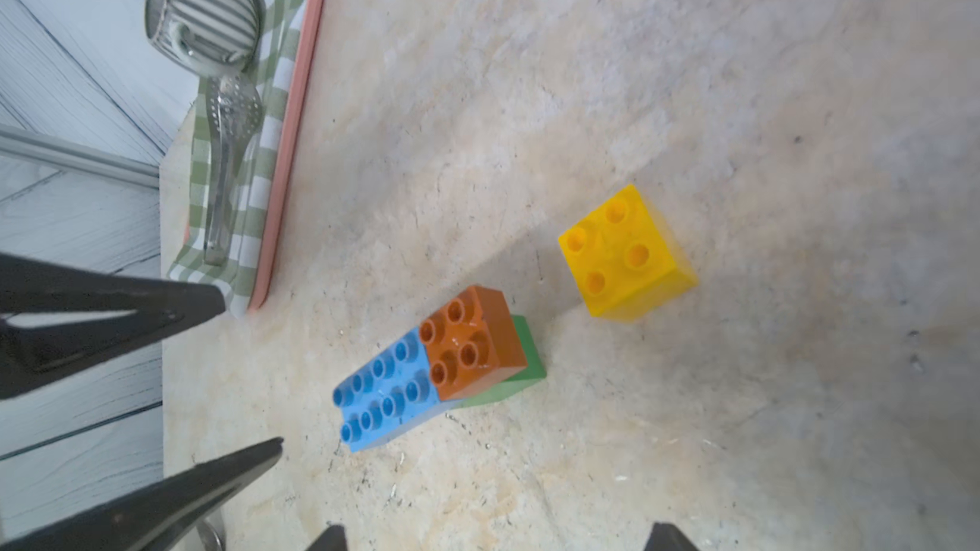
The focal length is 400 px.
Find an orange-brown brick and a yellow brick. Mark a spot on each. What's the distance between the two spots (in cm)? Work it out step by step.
Orange-brown brick: at (468, 335), depth: about 14.7 cm
Yellow brick: at (627, 261), depth: about 12.9 cm
Offset across the image: about 5.8 cm
Depth offset = 14.7 - 12.9 = 1.8 cm
Total distance = sqrt(offset across the image^2 + depth offset^2) = sqrt(5.8^2 + 1.8^2) = 6.1 cm
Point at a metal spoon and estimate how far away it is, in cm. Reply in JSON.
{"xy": [210, 538], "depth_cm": 40.2}
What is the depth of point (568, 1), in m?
0.198
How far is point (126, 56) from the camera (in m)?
0.538
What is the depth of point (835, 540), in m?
0.125
